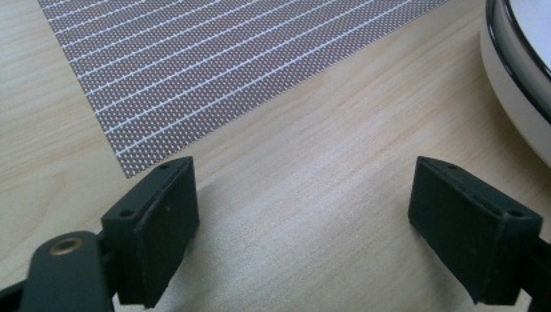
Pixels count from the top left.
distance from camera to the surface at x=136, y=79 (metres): 0.135
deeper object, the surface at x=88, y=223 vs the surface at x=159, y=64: surface at x=159, y=64
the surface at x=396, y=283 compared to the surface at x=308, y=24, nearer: surface at x=396, y=283
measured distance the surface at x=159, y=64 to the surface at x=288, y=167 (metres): 0.083
